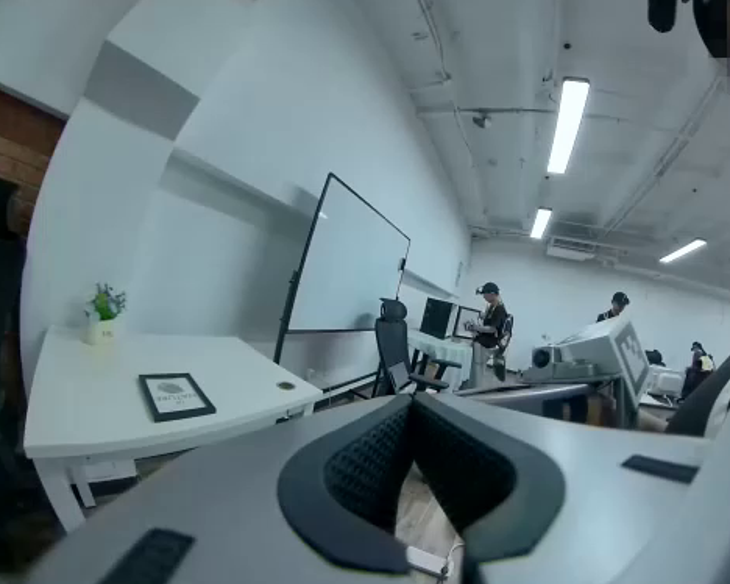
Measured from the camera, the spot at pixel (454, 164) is 2.9 meters away.
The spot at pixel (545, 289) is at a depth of 4.2 meters.
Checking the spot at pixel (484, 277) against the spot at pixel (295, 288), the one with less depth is the spot at pixel (295, 288).
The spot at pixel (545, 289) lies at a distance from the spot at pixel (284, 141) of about 5.4 meters.
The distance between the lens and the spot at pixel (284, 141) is 1.1 meters.
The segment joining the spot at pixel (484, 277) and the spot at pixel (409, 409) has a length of 5.5 meters.
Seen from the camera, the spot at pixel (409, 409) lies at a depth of 0.1 meters.
